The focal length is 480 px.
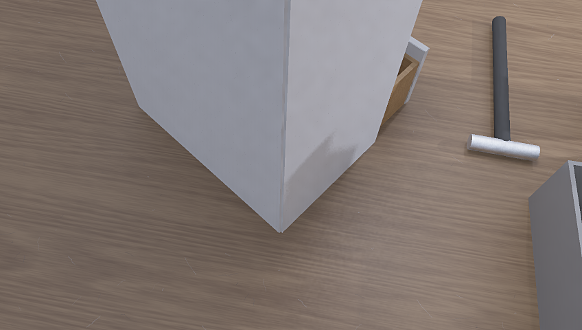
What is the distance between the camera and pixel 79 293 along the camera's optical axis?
0.671 metres

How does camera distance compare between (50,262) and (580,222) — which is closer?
(580,222)

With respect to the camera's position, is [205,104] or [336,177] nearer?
[205,104]

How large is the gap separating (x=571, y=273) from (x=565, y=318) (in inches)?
2.26

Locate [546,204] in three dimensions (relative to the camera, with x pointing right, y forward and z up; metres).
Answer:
(0.377, 0.705, -0.058)

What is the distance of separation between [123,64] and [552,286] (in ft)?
2.290

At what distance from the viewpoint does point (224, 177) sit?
74.4 cm

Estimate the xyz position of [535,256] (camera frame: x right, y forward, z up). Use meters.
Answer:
(0.365, 0.712, -0.137)

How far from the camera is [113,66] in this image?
2.881ft

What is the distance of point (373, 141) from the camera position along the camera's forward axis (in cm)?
80.3

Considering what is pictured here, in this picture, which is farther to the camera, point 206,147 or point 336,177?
point 336,177

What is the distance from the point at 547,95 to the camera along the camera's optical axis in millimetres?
874

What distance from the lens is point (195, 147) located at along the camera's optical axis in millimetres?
747

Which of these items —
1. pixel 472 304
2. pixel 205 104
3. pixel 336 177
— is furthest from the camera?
pixel 336 177

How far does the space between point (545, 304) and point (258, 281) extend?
40.1cm

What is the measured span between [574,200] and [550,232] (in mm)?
68

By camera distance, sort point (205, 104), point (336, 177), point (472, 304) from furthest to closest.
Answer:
point (336, 177) → point (472, 304) → point (205, 104)

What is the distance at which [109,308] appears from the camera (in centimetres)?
66.3

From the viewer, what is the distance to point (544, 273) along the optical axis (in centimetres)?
67.8

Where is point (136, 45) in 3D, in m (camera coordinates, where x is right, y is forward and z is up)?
(-0.206, 0.636, 0.158)

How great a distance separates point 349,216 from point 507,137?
0.989 feet

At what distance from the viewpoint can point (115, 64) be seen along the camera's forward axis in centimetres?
88.0

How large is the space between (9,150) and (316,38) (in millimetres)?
616
